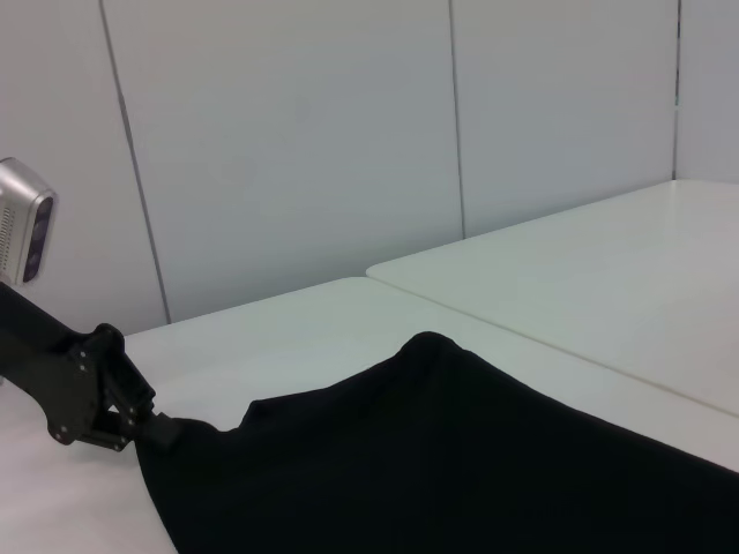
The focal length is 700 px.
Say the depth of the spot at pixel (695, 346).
The range from the camera to the spot at pixel (695, 346) is 53.7 cm.
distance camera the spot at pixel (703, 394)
The spot at pixel (703, 394) has a depth from the camera of 46.7 cm.
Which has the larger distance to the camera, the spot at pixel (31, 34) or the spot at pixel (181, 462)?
Between the spot at pixel (31, 34) and the spot at pixel (181, 462), the greater distance from the camera belongs to the spot at pixel (31, 34).
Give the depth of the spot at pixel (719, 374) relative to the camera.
Judging by eye, the spot at pixel (719, 374) is 49.0 cm from the camera.
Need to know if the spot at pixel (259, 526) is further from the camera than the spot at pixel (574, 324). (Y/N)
N
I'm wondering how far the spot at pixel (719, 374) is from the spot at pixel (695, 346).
Between the spot at pixel (695, 346) and the spot at pixel (719, 374), the distance is 5.0 cm.
